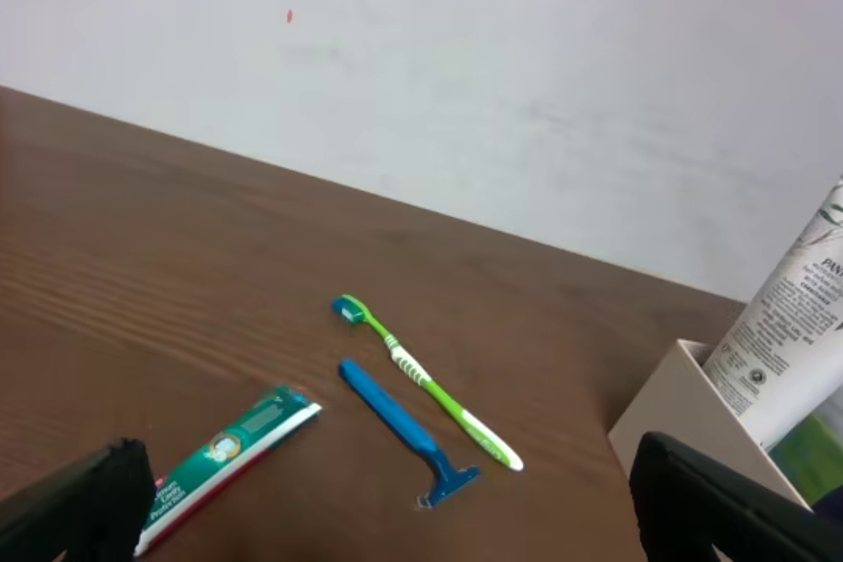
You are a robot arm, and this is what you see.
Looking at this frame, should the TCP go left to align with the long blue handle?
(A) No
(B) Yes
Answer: A
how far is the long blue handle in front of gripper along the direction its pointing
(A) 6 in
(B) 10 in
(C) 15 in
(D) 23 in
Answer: A
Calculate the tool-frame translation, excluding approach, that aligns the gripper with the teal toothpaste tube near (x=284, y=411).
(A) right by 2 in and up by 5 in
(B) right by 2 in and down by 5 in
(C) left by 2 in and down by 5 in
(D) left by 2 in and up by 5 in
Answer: C
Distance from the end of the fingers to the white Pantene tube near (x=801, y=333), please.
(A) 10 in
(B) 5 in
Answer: A
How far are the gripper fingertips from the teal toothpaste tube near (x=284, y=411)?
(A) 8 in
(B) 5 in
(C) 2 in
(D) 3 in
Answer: A
